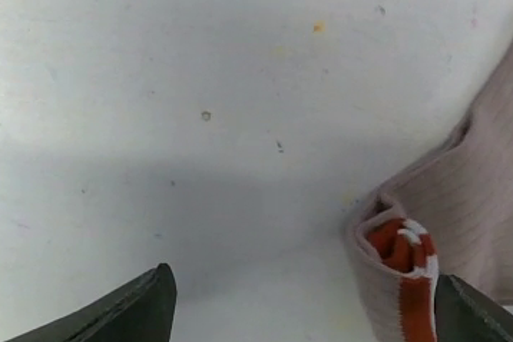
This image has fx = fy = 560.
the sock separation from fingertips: 111 millimetres
